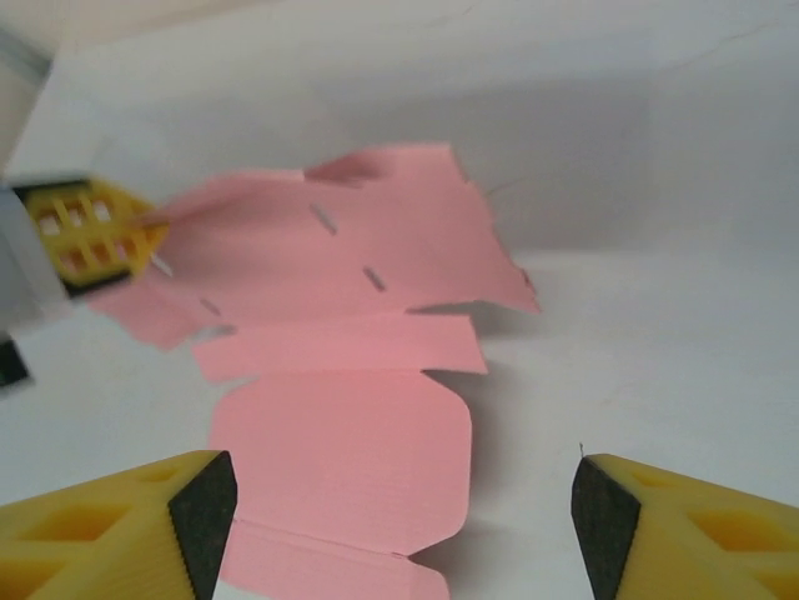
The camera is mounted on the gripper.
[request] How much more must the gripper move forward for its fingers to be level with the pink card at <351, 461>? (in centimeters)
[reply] 16.8 cm
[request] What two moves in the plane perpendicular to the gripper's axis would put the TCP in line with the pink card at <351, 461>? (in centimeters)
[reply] 3.3 cm left / 16.4 cm down
